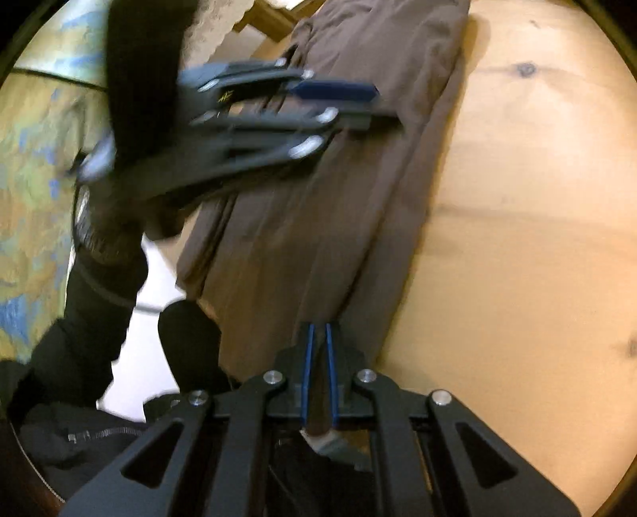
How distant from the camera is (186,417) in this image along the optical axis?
0.182 ft

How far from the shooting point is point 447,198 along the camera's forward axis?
133 millimetres

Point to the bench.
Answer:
[530,223]

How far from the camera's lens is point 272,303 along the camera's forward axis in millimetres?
194

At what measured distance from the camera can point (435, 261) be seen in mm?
132

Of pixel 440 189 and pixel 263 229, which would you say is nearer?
pixel 440 189

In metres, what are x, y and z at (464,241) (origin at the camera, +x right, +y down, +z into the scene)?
(0.083, -0.015, 0.123)

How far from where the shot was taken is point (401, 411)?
0.06 metres

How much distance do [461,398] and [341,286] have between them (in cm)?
10.0

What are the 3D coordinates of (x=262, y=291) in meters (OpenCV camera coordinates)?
(-0.049, 0.020, 0.206)

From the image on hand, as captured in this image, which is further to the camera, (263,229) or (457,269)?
(263,229)

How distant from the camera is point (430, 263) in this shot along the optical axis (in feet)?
0.44

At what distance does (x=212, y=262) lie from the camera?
28.8cm

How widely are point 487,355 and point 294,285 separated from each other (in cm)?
13.7

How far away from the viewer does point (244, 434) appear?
0.168ft

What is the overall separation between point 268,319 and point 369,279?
9.1 cm

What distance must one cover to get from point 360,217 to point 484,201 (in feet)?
0.26

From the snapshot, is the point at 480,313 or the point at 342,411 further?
the point at 480,313
